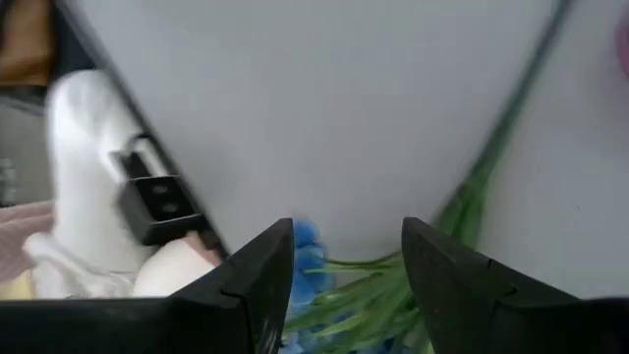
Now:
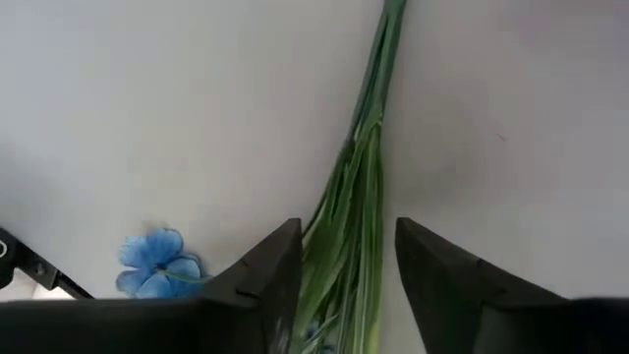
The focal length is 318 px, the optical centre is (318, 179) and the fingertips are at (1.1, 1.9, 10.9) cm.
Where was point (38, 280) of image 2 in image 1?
[204, 242]
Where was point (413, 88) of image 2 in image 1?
[518, 161]
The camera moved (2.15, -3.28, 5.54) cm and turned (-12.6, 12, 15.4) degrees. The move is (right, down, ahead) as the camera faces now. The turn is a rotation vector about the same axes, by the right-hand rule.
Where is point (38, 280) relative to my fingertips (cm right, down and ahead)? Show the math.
Match in image 1: (204, 242)
Lens distortion: small
Without the rotation = (204, 242) rotated by (12.6, -12, -15.4) degrees = (141, 214)
Disparity in x = 141 - 38 = 103 px
Pixels from centre = 141 - 318 = -177 px
Depth = (focal length * move right - pixels from centre * move ahead) / disparity = (318 * 2.15 - (-177) * 5.54) / 103 = (683.7 - (-980.58)) / 103 = 1664.28 / 103 = 16.2 cm
Right of the camera: about -14.4 cm
Down from the camera: about 5.2 cm
Offset = (right, down, depth) - fingertips = (-14.4, 5.2, 16.2) - (1.1, 1.9, 10.9) = (-15.5, 3.3, 5.3) cm
Between the fingers? no
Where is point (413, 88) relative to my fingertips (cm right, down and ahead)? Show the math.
Match in image 1: (518, 161)
Lens distortion: small
Without the rotation = (518, 161) rotated by (12.6, -12, -15.4) degrees = (423, 52)
Disparity in y = 52 - 88 = -36 px
Pixels from centre = 52 - 179 = -127 px
Depth = (focal length * move down - pixels from centre * move ahead) / disparity = (318 * (-3.28) - (-127) * 5.54) / (-36) = (-1043.04 - (-703.58)) / (-36) = -339.46 / (-36) = 9.4 cm
Right of the camera = (x - centre x) * depth / focal length = (413 - 318) * 9.4 / 318 = 2.8 cm
Down from the camera = (y - centre y) * depth / focal length = (88 - 179) * 9.4 / 318 = -2.7 cm
Offset = (right, down, depth) - fingertips = (2.8, -2.7, 9.4) - (1.1, 1.9, 10.9) = (1.7, -4.6, -1.5) cm
Between the fingers? no
